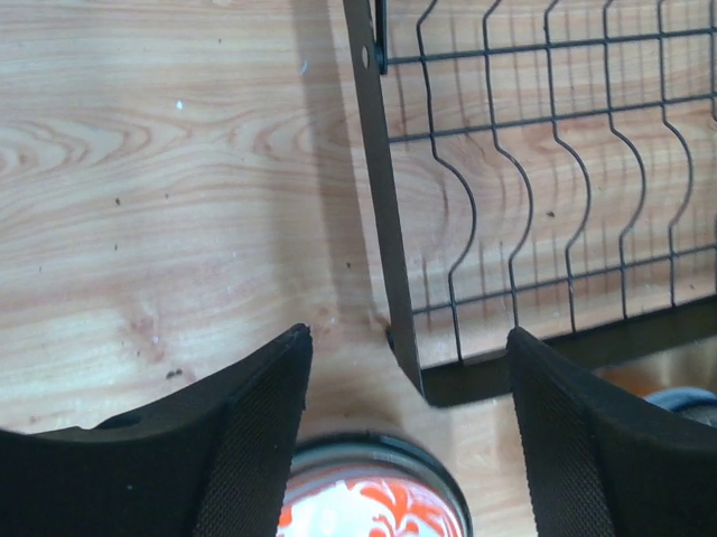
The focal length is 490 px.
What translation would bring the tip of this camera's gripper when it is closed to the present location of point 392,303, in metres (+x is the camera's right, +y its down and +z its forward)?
(0.004, -0.001, 0.112)

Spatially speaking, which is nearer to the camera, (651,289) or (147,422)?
(147,422)

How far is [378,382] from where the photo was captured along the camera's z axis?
284mm

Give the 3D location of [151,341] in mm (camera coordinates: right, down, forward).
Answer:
(-106, 38, 262)

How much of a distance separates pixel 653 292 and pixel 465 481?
0.177 metres

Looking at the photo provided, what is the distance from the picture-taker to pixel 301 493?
19.5 centimetres

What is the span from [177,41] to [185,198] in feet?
0.247

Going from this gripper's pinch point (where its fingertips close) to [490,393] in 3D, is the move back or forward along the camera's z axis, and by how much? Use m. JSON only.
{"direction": "forward", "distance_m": 0.092}

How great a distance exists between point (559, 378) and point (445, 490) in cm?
14.6

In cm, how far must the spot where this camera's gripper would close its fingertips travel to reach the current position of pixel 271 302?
13.5

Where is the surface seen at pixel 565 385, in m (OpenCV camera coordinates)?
(0.041, 0.023, 0.091)

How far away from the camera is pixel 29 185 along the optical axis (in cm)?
24.4

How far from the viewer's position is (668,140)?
0.290 meters

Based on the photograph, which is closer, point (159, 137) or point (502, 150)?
point (159, 137)

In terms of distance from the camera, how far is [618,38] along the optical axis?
0.901 ft

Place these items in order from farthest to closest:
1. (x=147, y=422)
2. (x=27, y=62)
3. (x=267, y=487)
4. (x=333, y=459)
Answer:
(x=27, y=62)
(x=333, y=459)
(x=267, y=487)
(x=147, y=422)

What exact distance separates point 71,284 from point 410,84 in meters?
0.201

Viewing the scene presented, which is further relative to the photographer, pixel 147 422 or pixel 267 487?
pixel 267 487

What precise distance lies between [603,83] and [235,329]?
258mm

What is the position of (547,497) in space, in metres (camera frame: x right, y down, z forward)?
(0.039, 0.048, 0.096)

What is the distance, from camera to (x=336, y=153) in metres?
0.262

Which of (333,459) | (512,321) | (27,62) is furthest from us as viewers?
(512,321)

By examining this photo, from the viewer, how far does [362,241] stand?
0.888 ft

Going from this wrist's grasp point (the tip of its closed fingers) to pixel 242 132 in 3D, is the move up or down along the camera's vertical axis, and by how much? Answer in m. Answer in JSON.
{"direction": "up", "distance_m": 0.089}

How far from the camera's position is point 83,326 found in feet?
0.842

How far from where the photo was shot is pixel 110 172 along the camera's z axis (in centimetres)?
24.8

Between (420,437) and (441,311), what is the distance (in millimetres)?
80
